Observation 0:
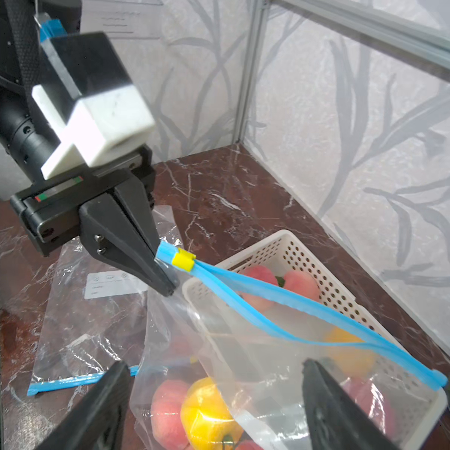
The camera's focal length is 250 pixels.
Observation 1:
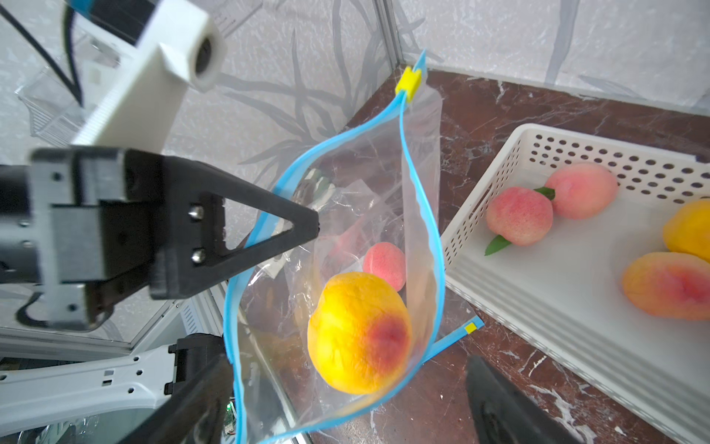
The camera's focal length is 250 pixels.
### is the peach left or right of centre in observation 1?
right

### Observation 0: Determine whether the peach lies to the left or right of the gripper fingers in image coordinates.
right

